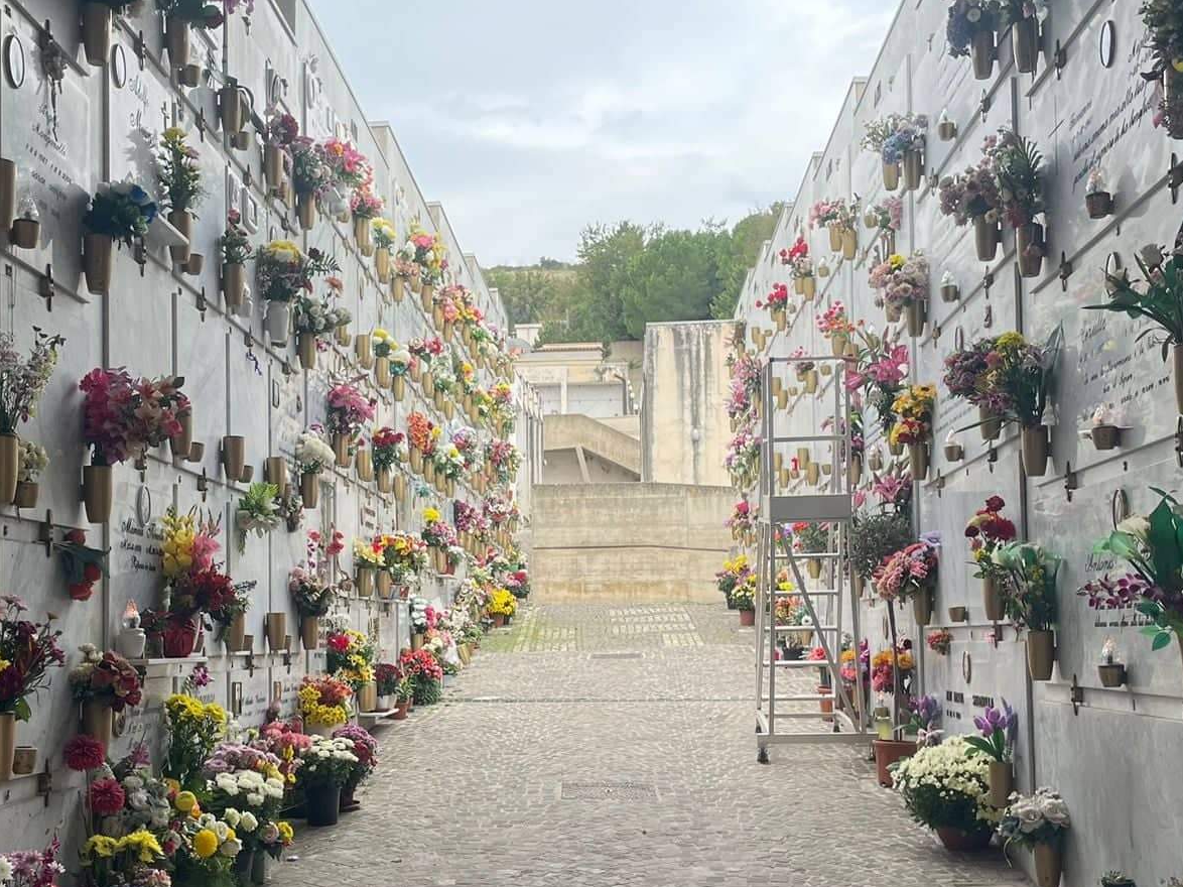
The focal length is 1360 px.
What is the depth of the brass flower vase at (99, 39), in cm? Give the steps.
Edges: (97, 3), (97, 67)
Real span ≈ 31.7 cm
Span in pixels = 67 - 3 = 64 px
Depth = focal length × real span / span in pixels = 1360 × 31.7 / 64 = 673.6 cm
